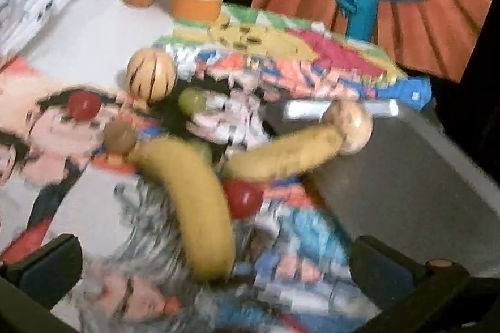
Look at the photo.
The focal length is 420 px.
If the picture were reflected across its vertical centre line, is the red tomato seen at (244, 197) then to the right or left of the striped tan ball fruit seen at (150, 69)?
A: left
B: right
A: left
If the striped tan ball fruit seen at (150, 69) were pulled directly toward the red tomato seen at (244, 197), would it move to the right or left in the image?
A: right
B: left
A: right
Which way should the wrist camera pan, right or left, to bring the metal tray seen at (411, 190) to the middle of the image?
A: right
B: left
A: right
If the picture were mirrored top-to-bottom, would the red tomato seen at (244, 197) then sit nearer the top edge than the striped tan ball fruit seen at (150, 69)?
A: no
B: yes
B: yes
